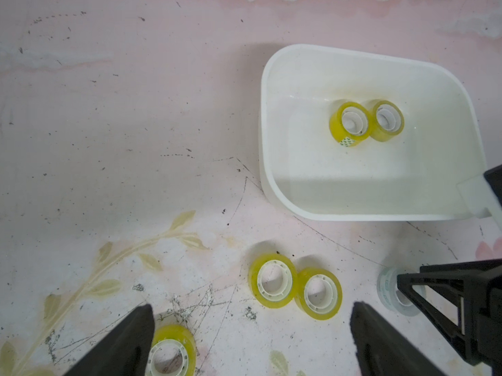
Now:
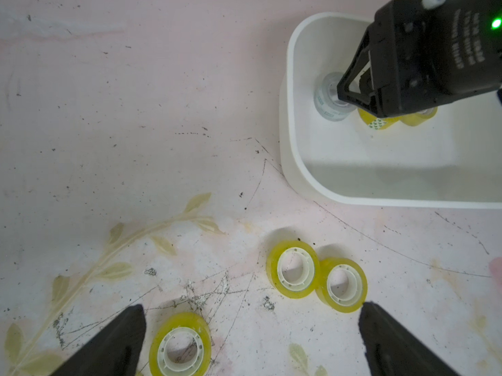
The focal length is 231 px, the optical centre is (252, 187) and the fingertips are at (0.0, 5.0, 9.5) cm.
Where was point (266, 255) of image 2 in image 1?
[247, 268]
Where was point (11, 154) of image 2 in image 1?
[4, 180]
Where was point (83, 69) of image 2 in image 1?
[73, 97]
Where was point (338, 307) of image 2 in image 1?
[315, 314]
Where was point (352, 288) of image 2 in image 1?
[329, 297]
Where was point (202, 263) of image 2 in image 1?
[187, 278]
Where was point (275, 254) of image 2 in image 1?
[256, 267]
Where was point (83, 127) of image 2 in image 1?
[73, 152]
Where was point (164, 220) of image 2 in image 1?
[151, 238]
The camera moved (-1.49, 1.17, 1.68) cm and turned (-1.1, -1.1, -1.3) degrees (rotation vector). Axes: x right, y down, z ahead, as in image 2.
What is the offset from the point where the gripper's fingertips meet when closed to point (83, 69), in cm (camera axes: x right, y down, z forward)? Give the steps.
Same point in image 1: (73, 97)
Lens distortion: small
Without the rotation = (73, 97) rotated by (1.1, 1.1, 1.3) degrees = (81, 89)
Disparity in y = 89 - 69 = 20 px
Pixels from centre = 89 - 187 = -98 px
Depth = (focal length * move down - pixels from centre * move ahead) / disparity = (231 * 1.17 - (-98) * 1.68) / 20 = (270.27 - (-164.64)) / 20 = 434.91 / 20 = 21.7 cm
Right of the camera ≈ -15.9 cm
Down from the camera ≈ -10.5 cm
From the fingertips = (right, down, depth) - fingertips = (-15.9, -10.5, 21.7) - (0.0, 5.0, 9.5) = (-15.9, -15.5, 12.2) cm
Between the fingers? no
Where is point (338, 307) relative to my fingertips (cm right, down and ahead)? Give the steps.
Same point in image 1: (315, 314)
Lens distortion: small
Without the rotation = (315, 314) rotated by (1.1, 1.1, 1.3) degrees = (316, 310)
Disparity in x = 316 - 338 = -22 px
Pixels from centre = 316 - 252 = 64 px
Depth = (focal length * move right - pixels from centre * move ahead) / disparity = (231 * (-1.49) - 64 * 1.68) / (-22) = (-344.19 - 107.52) / (-22) = -451.71 / (-22) = 20.5 cm
Right of the camera ≈ 7.6 cm
Down from the camera ≈ 9.9 cm
From the fingertips = (right, down, depth) - fingertips = (7.6, 9.9, 20.5) - (0.0, 5.0, 9.5) = (7.6, 4.9, 11.0) cm
Between the fingers? no
